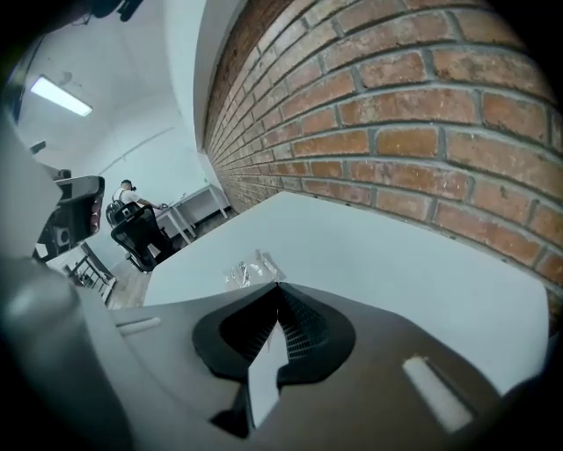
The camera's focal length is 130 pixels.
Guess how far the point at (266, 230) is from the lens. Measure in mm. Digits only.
341
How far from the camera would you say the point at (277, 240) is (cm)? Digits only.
29.5
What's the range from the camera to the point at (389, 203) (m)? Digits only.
0.224
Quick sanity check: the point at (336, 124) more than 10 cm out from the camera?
yes
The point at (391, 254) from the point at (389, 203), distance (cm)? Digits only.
11.0
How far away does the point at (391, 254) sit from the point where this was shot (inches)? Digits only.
6.8
